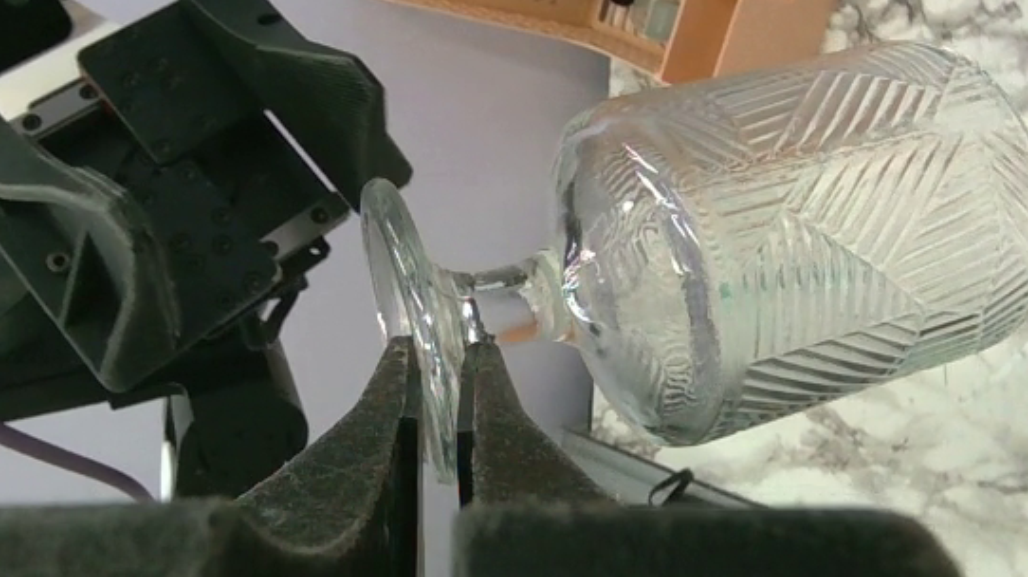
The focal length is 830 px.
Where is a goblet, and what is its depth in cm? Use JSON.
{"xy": [795, 251], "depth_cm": 13.5}
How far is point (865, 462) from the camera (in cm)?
57.0
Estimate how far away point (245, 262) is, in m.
0.251
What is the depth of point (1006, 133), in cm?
14.5
